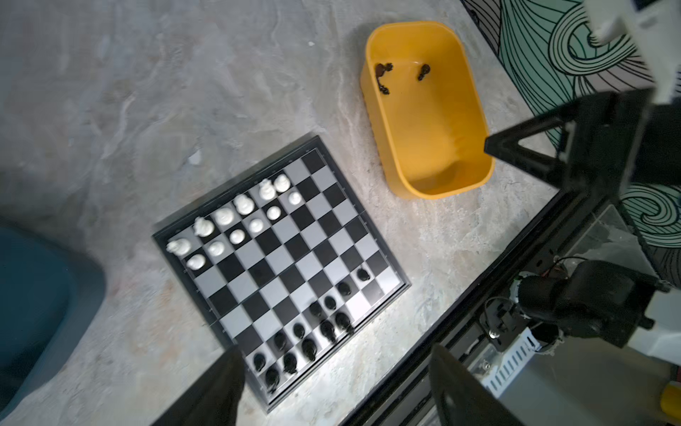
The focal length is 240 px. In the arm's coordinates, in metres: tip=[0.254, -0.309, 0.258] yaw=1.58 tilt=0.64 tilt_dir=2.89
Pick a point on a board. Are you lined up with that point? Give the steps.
Board: pixel (261, 289)
Where the gripper would land if lowered straight down: (299, 286)
Gap right in the image: about -0.049 m
Gap up in the image: about -0.003 m
Image right, in the arm's axes = (cos(yaw), sin(yaw)) = (cos(1.58), sin(1.58)) = (-0.009, 1.000)
Image up, in the arm's axes = (-sin(yaw), cos(yaw)) = (-1.000, -0.009)
Move = gap right * image right + gap up * image up = -0.049 * (-0.009, 1.000) + (-0.003) * (-1.000, -0.009) = (0.003, -0.049) m
Target = tip + move = (0.254, -0.309) + (0.003, -0.049) = (0.257, -0.358) m
Distance to move = sqrt(0.003^2 + (-0.049)^2) = 0.049 m
Lined up (within 0.02 m)? 0.049 >= 0.02, so no
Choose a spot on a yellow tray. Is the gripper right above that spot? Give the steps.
Yellow tray: pixel (429, 126)
Where the gripper would land if lowered straight down: (299, 286)
Gap right in the image: about 0.217 m
Gap up in the image: about 0.243 m
Image right, in the arm's axes = (cos(yaw), sin(yaw)) = (cos(1.58), sin(1.58)) = (-0.009, 1.000)
Image up, in the arm's axes = (-sin(yaw), cos(yaw)) = (-1.000, -0.009)
Move = gap right * image right + gap up * image up = 0.217 * (-0.009, 1.000) + 0.243 * (-1.000, -0.009) = (-0.245, 0.215) m
Target = tip + move = (0.254, -0.309) + (-0.245, 0.215) = (0.009, -0.094) m
Distance to move = sqrt((-0.245)^2 + 0.215^2) = 0.326 m
Lined up (within 0.02 m)? 0.326 >= 0.02, so no
